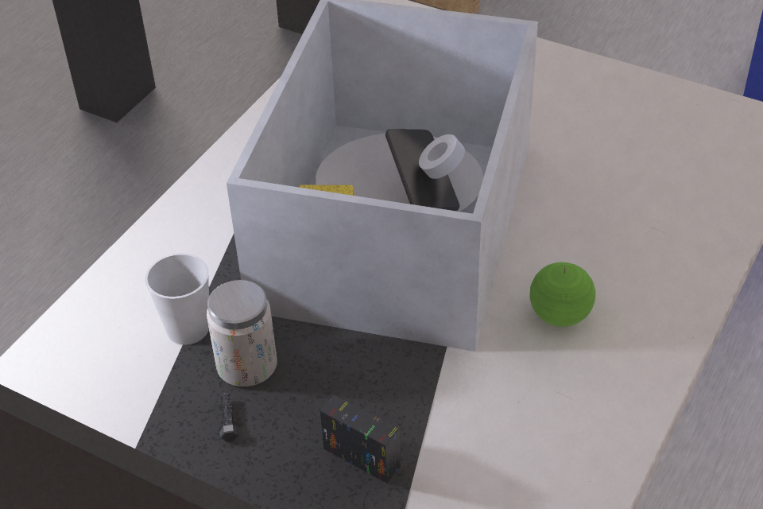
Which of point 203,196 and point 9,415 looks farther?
point 203,196

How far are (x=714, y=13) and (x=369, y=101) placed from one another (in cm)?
198.5

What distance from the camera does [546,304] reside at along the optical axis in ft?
4.948

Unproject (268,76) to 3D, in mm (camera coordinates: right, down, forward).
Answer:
(-305, -479, 3317)

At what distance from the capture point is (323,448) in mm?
1424

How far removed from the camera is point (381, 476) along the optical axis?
1386 millimetres

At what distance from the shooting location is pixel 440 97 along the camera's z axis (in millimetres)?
1758

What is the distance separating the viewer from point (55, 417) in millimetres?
991

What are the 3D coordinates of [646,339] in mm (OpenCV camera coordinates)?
(330, 106, 1531)

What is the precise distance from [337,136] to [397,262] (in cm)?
42.7

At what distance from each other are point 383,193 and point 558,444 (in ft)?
1.416

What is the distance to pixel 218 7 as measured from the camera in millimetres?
3560

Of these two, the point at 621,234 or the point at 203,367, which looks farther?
the point at 621,234

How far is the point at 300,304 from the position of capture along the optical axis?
1.544 m

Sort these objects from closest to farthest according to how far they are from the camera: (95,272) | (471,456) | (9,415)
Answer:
1. (9,415)
2. (471,456)
3. (95,272)

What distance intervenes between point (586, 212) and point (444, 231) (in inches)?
14.67

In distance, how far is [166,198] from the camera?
1.742 m
